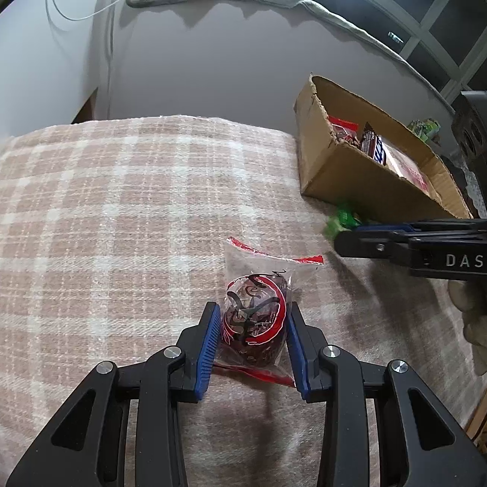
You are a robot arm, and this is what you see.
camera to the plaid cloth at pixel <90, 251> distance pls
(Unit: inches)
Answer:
4.6 inches
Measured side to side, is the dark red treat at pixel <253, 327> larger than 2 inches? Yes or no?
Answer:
No
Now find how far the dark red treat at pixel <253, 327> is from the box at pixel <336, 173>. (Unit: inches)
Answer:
5.2 inches
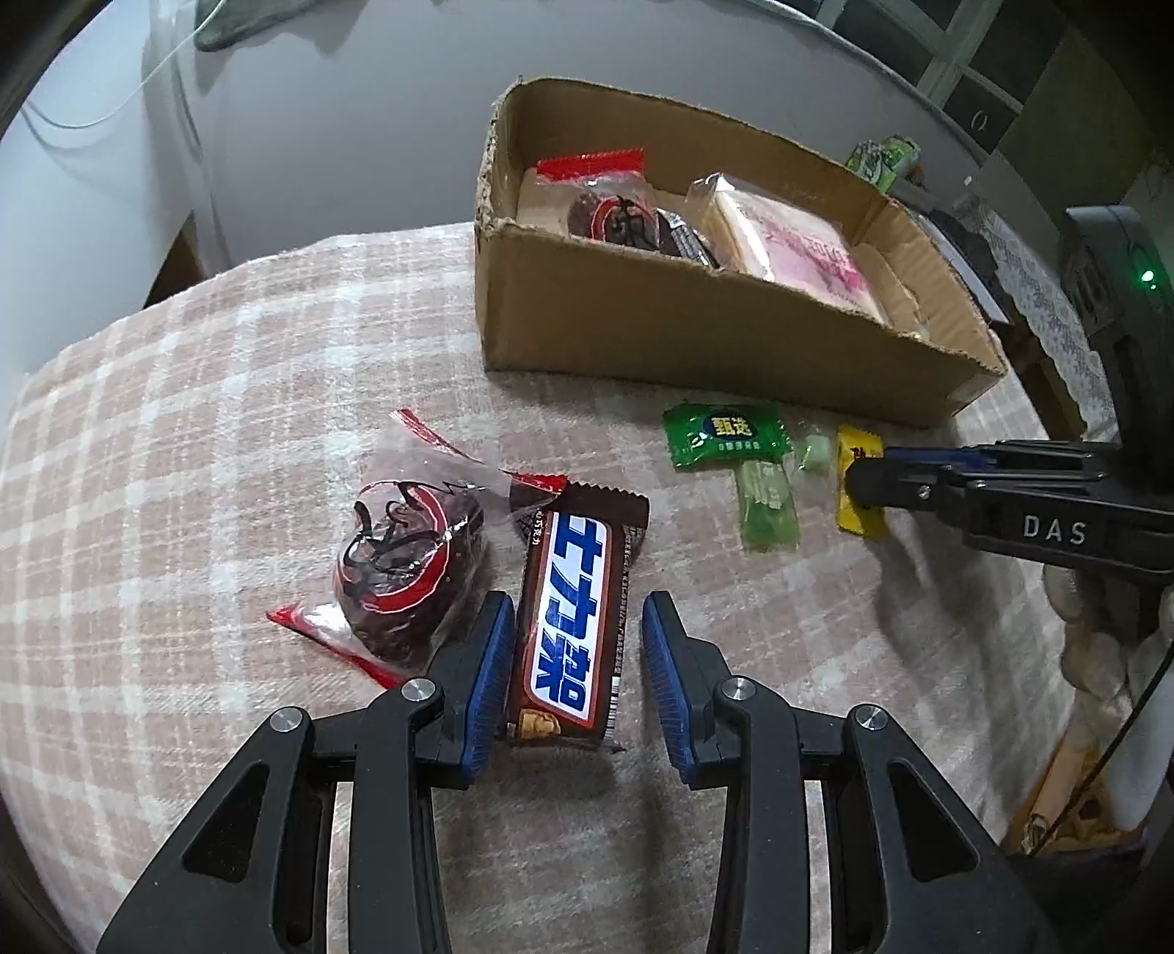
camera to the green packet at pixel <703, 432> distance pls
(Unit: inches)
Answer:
6.1 inches
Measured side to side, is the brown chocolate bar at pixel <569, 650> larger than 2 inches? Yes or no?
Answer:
No
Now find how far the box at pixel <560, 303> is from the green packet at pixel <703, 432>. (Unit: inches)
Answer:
2.6 inches
